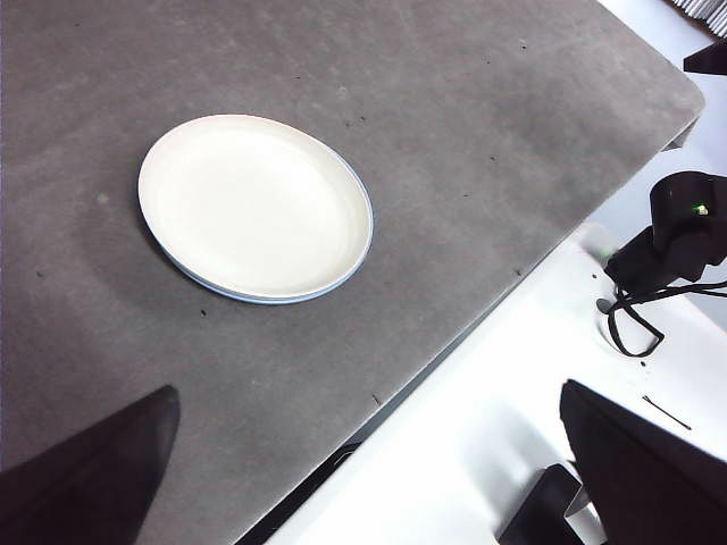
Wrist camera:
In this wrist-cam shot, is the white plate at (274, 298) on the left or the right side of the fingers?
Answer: left
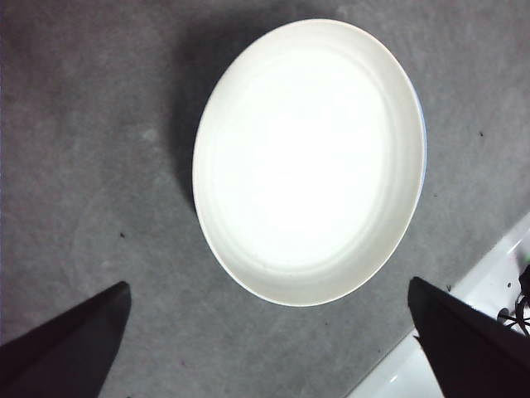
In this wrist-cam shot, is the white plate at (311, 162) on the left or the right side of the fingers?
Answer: right
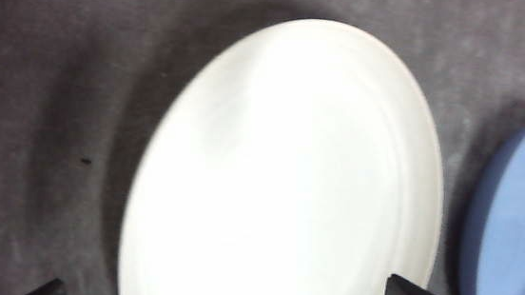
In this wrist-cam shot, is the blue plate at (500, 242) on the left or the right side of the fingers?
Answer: right
